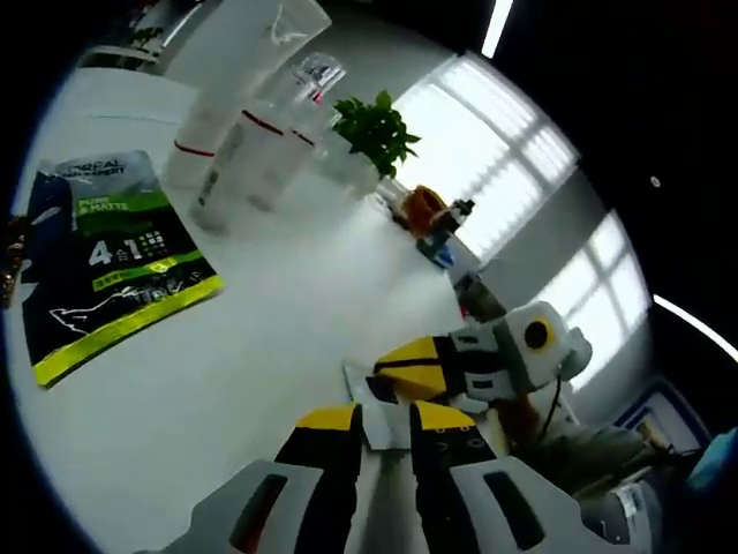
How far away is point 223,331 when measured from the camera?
10.0 cm

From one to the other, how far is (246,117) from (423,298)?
1.191 ft

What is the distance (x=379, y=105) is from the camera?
73.3 cm

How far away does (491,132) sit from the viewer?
1817 mm

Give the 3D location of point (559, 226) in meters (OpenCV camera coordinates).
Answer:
(1.809, -0.650, 1.927)

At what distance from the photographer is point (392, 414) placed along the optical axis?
0.14 meters

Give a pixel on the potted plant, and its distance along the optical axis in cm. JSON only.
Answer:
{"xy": [371, 133], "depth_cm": 73.5}

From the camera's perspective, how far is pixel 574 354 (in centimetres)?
16.1

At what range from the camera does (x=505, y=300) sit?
221.7cm

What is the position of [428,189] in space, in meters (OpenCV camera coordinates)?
(0.219, -0.467, 1.048)

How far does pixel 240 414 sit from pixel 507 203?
2498 mm

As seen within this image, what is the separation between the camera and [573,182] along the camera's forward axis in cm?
176.9

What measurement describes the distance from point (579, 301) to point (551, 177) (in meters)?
1.36

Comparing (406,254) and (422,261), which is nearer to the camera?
(406,254)

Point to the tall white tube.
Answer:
(236, 81)

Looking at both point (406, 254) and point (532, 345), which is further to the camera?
point (406, 254)

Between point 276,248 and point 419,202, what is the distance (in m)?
0.97

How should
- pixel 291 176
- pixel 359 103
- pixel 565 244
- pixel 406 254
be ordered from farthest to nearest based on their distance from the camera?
1. pixel 565 244
2. pixel 359 103
3. pixel 406 254
4. pixel 291 176

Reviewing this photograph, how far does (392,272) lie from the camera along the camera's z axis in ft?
1.27
